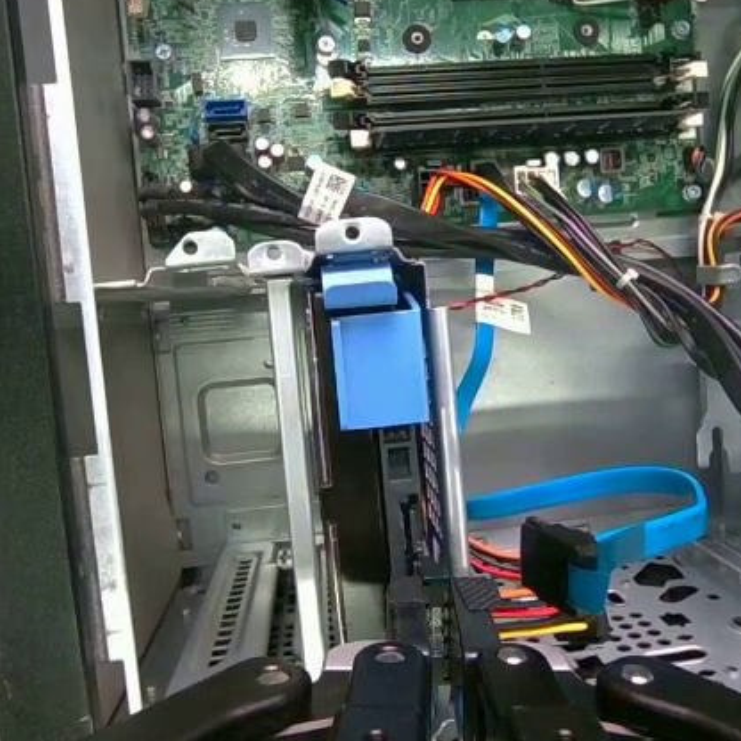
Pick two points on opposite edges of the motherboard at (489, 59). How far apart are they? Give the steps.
Physical size: about 23.7 cm
Endpoints: (129, 59), (693, 59)
Apparent size = 693 - 129 = 564 px
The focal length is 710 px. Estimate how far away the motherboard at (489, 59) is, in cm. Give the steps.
Depth = focal length * physical size / apparent size = 710 * 23.7 / 564 = 29.8 cm
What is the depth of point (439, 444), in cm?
17.7
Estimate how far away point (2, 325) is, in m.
0.138
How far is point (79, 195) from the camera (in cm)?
14.5
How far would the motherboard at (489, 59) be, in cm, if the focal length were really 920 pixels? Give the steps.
Depth = focal length * physical size / apparent size = 920 * 23.7 / 564 = 38.7 cm
